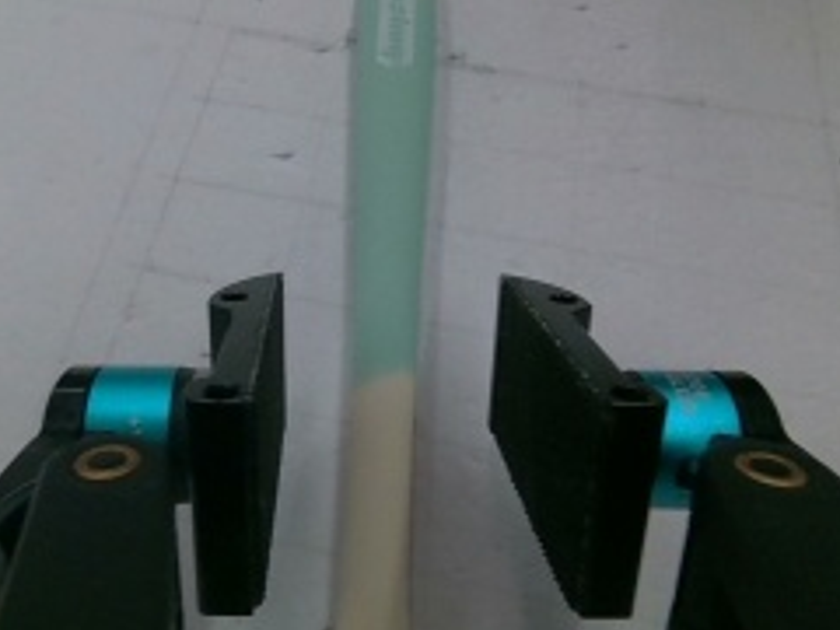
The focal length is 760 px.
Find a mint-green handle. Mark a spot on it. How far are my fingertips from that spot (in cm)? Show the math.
Where the fingertips would meet: pixel (383, 354), depth ≈ 11.4 cm
Mint-green handle: pixel (386, 120), depth ≈ 14.5 cm
Forward = object depth − fingertip depth = 14.5 − 11.4 = 3.1 cm
Right of the fingertips ≈ 0.3 cm
Down from the fingertips ≈ -4.2 cm
Distance = √(forward² + right² + down²) = √(3.1² + 0.3² + (-4.2)²) = 5.2 cm
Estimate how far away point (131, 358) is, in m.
0.123
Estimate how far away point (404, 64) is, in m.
0.150
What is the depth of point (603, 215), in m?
0.138
